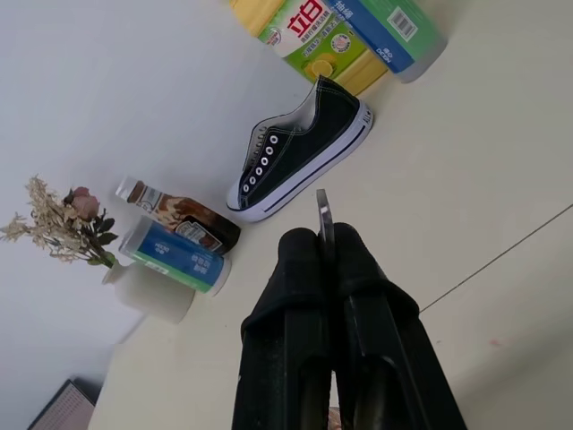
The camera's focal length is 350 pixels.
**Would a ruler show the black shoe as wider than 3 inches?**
Yes.

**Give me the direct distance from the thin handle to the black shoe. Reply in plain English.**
roughly 14.2 inches

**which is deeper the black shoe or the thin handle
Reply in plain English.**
The farther one is the black shoe.

